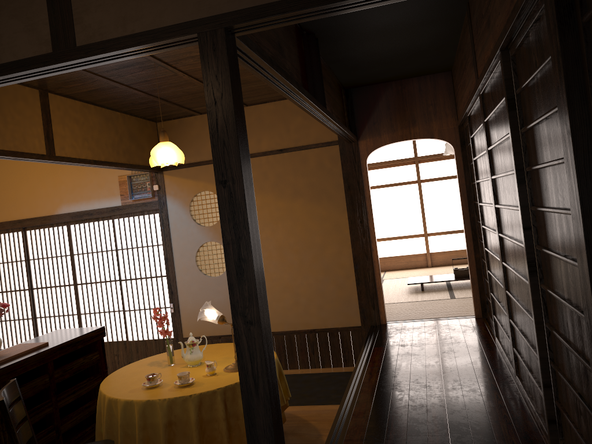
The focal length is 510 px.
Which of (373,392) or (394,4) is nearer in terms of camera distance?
(394,4)

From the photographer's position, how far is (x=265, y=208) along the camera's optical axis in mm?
5845

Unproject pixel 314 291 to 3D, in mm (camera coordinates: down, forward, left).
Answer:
(938, 5729, -204)

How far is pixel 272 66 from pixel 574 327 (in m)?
1.70

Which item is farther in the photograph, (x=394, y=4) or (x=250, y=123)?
(x=250, y=123)

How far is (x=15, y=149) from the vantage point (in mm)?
3933

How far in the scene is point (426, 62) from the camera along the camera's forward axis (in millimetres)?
4859

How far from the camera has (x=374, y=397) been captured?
351cm

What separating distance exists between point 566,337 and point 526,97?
109 centimetres

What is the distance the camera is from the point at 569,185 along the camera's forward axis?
5.34 ft

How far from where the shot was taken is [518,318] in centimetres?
316

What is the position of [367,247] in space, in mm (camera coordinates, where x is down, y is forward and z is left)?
(441, 5569, -782)

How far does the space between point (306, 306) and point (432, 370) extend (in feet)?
6.79

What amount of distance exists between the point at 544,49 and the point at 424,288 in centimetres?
579

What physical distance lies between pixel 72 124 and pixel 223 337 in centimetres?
289

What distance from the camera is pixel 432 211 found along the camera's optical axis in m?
13.5

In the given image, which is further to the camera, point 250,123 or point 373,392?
point 250,123

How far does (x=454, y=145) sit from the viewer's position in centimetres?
534

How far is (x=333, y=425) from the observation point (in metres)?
3.14

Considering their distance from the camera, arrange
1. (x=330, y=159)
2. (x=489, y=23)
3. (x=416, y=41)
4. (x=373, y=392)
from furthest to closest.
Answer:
(x=330, y=159) → (x=416, y=41) → (x=373, y=392) → (x=489, y=23)

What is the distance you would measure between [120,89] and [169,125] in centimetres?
151

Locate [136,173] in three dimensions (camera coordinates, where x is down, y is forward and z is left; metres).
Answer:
(-0.41, 6.23, 1.94)

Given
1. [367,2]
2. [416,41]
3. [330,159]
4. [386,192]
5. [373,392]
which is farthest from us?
[386,192]
